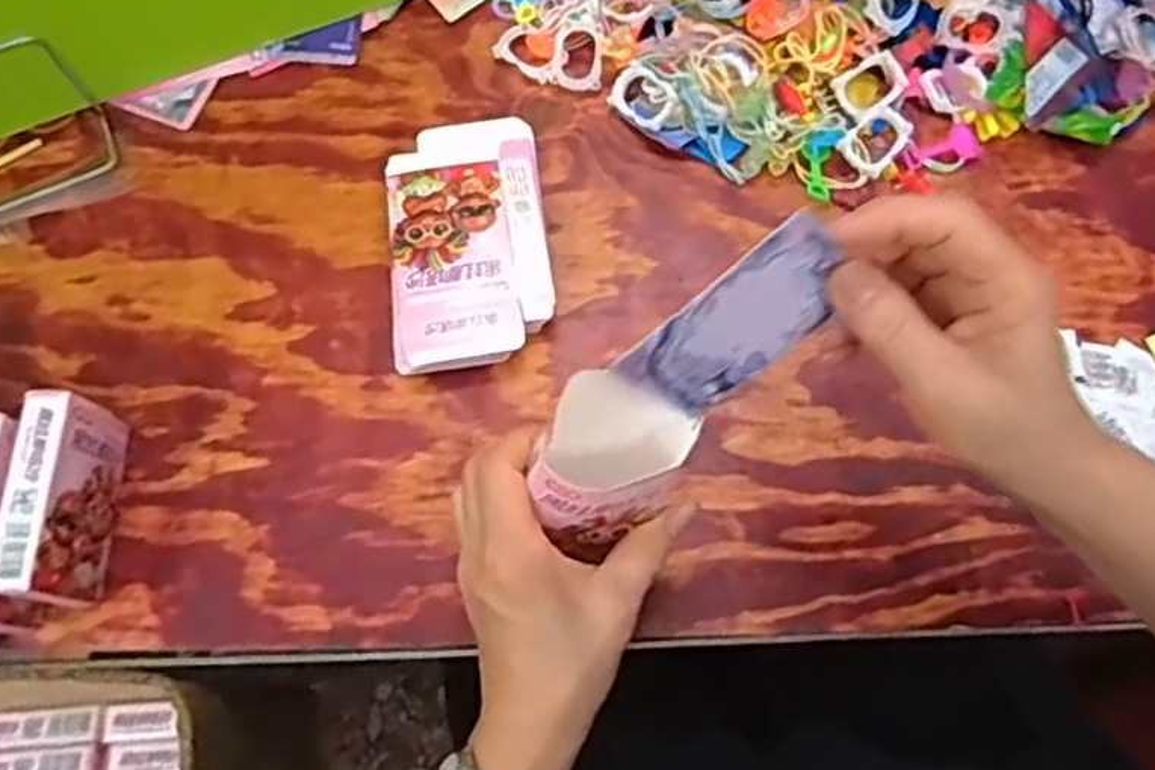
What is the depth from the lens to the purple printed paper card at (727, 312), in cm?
34.0
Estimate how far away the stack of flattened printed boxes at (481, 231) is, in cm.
54.8
